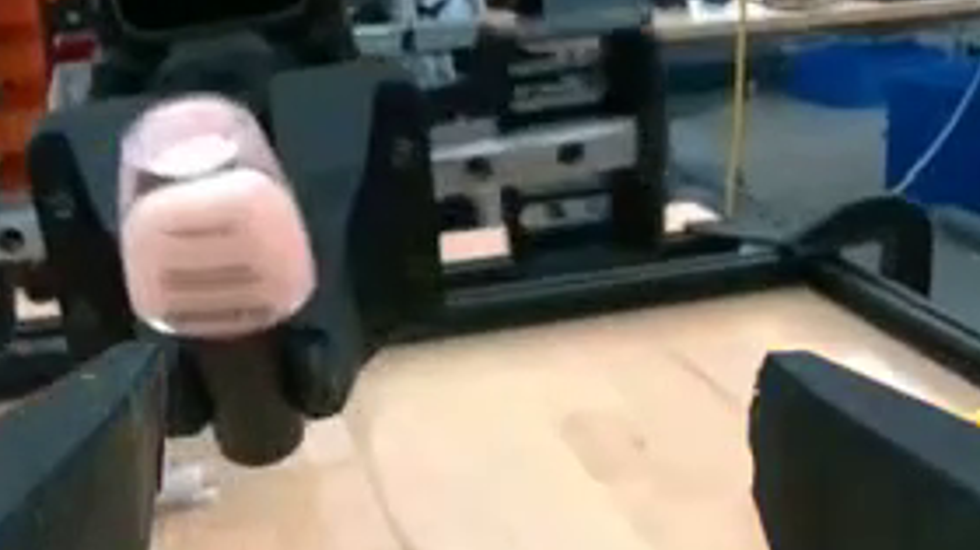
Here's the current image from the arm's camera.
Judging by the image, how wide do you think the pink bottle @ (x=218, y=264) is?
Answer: Probably around 1 inch.
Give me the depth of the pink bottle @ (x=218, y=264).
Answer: Around 6 inches.
